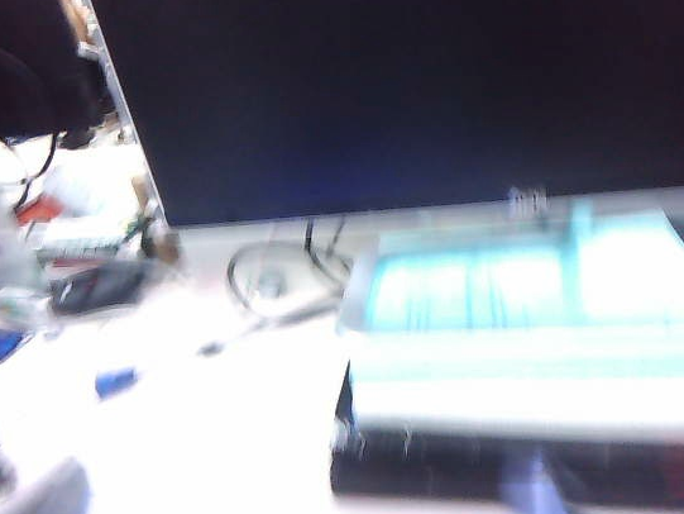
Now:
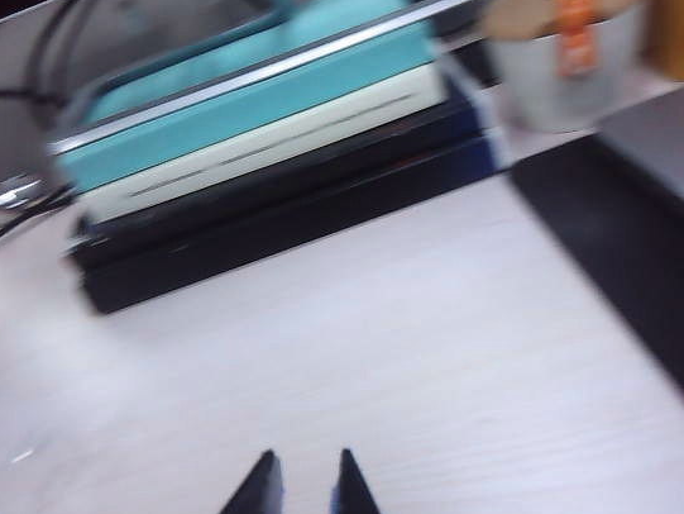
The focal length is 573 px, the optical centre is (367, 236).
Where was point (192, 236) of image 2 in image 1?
[441, 481]
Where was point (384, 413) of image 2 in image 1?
out of view
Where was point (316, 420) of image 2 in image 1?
out of view
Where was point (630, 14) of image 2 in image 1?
out of view
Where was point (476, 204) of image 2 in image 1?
out of view
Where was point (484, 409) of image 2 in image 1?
out of view
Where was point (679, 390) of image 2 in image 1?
out of view
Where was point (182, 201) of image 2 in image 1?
[441, 444]
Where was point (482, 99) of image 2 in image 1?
out of view
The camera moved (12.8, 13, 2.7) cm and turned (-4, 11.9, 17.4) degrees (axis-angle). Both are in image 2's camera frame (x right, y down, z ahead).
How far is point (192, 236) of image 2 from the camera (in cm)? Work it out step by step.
In image 1: (441, 481)
Lens distortion: small
Corrected for the turn = (441, 481) rotated by (4, -11.9, -17.4) degrees = (384, 418)
Parallax in x = 384 - 192 = 192 px
Pixels from centre = 384 - 367 = 17 px
Depth = (focal length * move right - pixels from centre * move ahead) / parallax = (573 * 12.8 - 17 * 2.7) / 192 = (7334.4 - 45.9) / 192 = 7288.5 / 192 = 38.0 cm
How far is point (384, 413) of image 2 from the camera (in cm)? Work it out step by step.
In image 1: out of view, so can't triangulate
Depth ≈ 26.1 cm
